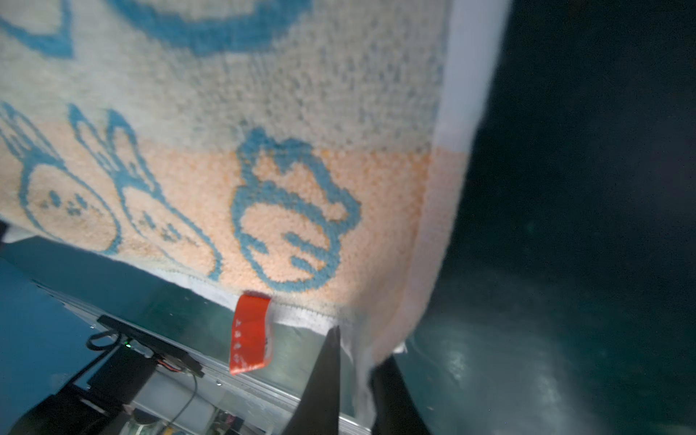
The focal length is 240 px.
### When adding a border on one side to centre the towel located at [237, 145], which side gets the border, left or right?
left

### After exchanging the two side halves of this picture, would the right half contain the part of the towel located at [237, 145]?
yes

